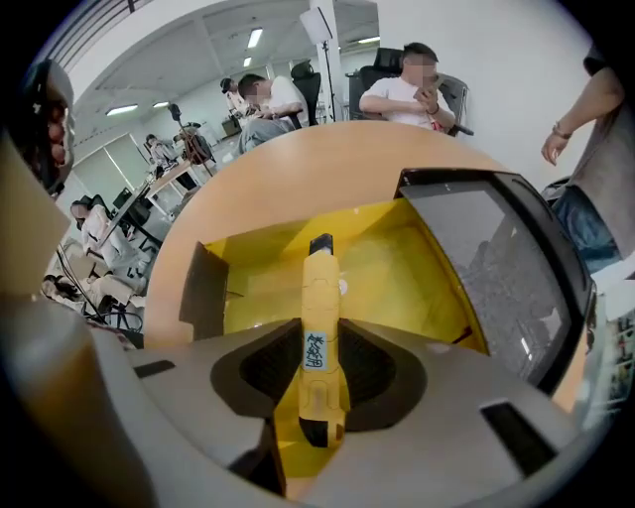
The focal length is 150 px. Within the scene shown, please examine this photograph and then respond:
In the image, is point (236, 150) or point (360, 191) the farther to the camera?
point (236, 150)

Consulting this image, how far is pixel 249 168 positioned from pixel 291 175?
0.498 ft

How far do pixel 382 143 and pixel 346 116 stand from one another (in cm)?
216.8

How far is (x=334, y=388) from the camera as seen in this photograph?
8.7 cm

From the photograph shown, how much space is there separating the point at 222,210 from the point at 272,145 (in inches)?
11.83

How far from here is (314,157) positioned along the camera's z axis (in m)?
0.342

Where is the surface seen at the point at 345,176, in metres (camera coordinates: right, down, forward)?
(0.054, -0.148, 0.283)

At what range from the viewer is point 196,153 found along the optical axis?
128.7cm

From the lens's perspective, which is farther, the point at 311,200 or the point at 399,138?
the point at 399,138

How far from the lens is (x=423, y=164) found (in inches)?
11.54

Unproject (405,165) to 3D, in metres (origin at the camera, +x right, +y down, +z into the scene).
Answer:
(0.199, -0.194, 0.292)

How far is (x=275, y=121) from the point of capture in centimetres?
90.7

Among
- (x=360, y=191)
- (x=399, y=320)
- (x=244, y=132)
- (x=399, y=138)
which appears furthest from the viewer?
(x=244, y=132)

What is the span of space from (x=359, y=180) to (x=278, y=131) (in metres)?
1.154

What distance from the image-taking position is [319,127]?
468mm

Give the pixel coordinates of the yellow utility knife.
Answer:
(320,318)

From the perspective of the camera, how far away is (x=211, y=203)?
0.307 metres

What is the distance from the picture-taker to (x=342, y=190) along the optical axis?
26.0 centimetres

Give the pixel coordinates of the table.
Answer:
[297,168]
